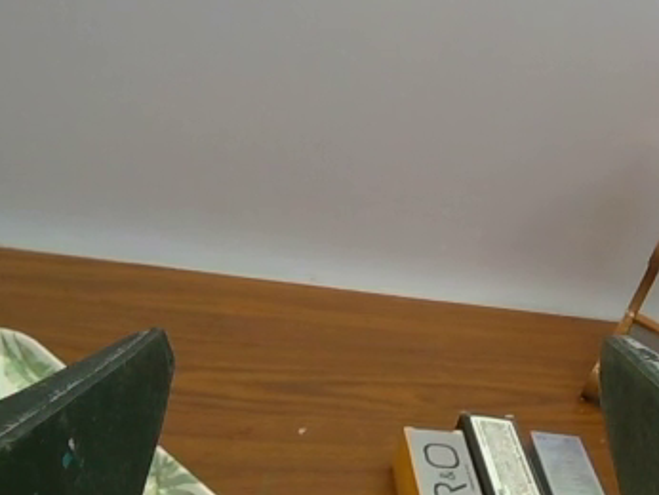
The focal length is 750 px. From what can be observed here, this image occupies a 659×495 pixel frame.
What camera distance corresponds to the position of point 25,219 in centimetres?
73.4

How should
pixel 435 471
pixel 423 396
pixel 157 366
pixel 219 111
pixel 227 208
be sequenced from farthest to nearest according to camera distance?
pixel 227 208 → pixel 219 111 → pixel 423 396 → pixel 435 471 → pixel 157 366

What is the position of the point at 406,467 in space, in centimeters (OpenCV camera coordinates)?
(5.5, 15.6, 52.7)

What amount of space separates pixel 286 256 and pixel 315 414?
0.223m

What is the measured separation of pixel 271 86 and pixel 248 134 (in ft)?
0.168

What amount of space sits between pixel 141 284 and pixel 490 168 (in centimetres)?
35.9

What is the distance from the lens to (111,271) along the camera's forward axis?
2.327ft

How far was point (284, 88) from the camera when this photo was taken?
691 mm

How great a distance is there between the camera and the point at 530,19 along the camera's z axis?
26.65 inches

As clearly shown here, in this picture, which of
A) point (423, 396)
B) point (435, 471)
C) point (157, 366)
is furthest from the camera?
point (423, 396)

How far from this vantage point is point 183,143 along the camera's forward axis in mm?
709

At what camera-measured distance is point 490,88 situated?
0.709 m

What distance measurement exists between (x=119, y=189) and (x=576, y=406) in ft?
1.567

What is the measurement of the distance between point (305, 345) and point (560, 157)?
1.087 ft

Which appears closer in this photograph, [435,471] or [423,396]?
[435,471]

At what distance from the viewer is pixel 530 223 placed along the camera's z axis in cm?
79.6

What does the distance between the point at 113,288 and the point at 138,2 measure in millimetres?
248

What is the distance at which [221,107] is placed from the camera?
27.36 inches

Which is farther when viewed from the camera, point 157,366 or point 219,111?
point 219,111

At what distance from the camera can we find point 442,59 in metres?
0.690

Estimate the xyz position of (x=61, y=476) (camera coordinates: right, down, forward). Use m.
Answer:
(-0.037, 0.032, 0.109)

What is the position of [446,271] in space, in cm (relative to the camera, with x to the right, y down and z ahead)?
(13.1, 2.6, 81.6)

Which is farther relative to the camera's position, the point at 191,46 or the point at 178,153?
the point at 178,153
